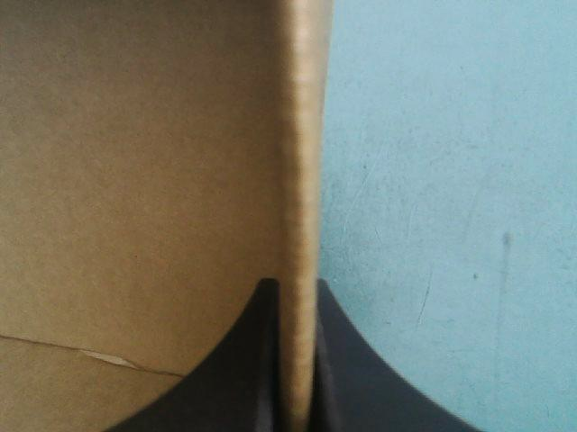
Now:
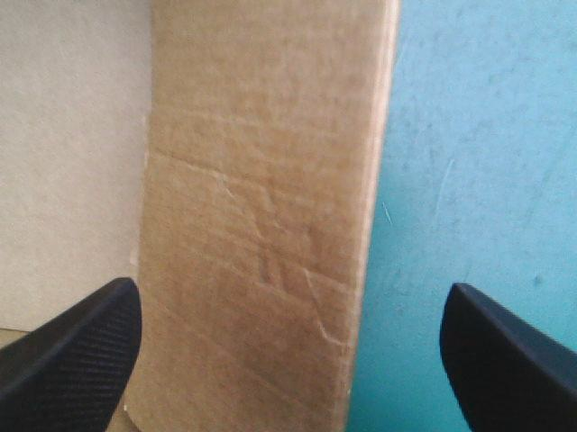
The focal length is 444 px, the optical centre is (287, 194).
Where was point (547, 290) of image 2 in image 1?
[482, 285]
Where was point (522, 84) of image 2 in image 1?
[449, 163]
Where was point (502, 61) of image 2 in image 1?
[437, 151]
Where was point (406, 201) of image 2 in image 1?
[390, 228]
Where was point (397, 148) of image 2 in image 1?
[383, 197]
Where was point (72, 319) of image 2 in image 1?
on the gripper
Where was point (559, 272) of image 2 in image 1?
[487, 273]
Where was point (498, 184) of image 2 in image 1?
[443, 219]
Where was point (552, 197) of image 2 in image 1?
[475, 226]
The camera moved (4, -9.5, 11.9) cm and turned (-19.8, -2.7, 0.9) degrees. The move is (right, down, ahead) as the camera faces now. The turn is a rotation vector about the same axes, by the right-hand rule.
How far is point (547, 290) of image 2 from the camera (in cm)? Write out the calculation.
Match in image 1: (482, 285)
Lens distortion: small
Corrected for the turn = (482, 285) rotated by (19.8, 2.7, -0.9) degrees = (506, 127)
Shift in y = 127 - 290 = -163 px
Pixels from centre = 127 - 194 = -67 px
Depth = (focal length · move down - pixels from centre · move ahead) / shift = (444 · (-9.5) - (-67) · 11.9) / (-163) = (-4218 - (-797.3)) / (-163) = -3420.7 / (-163) = 21.0 cm
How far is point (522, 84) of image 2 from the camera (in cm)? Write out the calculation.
Match in image 1: (449, 163)
Lens distortion: small
Corrected for the turn = (449, 163) rotated by (19.8, 2.7, -0.9) degrees = (488, -7)
Shift in y = -7 - 84 = -91 px
Pixels from centre = -7 - 194 = -201 px
Depth = (focal length · move down - pixels from centre · move ahead) / shift = (444 · (-9.5) - (-201) · 11.9) / (-91) = (-4218 - (-2391.9)) / (-91) = -1826.1 / (-91) = 20.1 cm
